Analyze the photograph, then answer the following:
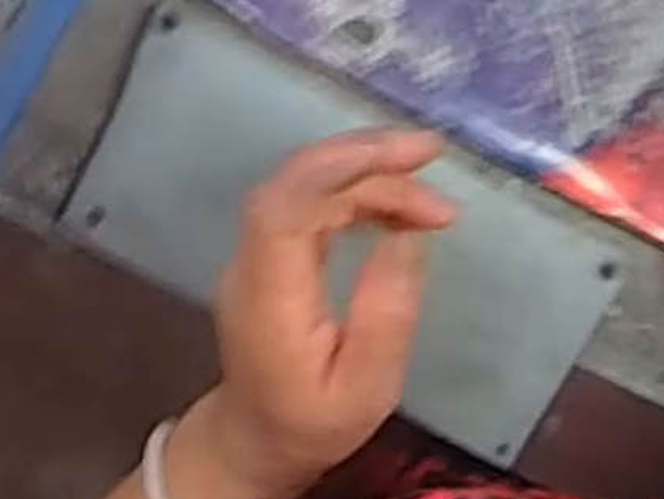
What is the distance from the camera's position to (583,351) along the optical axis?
18.09 inches

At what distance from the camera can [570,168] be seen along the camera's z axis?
438 millimetres

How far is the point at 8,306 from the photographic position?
1.124 m

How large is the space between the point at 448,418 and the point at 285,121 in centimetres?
13.1

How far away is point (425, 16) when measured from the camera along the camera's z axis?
1.424ft

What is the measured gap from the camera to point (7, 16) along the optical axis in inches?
14.13

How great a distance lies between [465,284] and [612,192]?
65 mm

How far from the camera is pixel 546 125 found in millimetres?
443

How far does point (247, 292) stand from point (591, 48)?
0.554 feet

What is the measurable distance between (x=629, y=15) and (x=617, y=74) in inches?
0.89

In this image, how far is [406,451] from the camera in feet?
1.657

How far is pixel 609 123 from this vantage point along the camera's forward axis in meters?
0.444

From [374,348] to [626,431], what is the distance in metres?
0.225

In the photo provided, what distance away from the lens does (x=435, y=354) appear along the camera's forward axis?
453mm

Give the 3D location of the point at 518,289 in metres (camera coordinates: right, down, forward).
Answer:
(0.071, 0.015, 0.450)

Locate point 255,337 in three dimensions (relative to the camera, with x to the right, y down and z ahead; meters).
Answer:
(-0.024, 0.027, 0.374)

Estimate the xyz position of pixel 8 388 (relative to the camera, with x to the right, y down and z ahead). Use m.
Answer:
(-0.307, 0.131, 1.121)

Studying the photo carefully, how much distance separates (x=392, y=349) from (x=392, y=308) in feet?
0.048
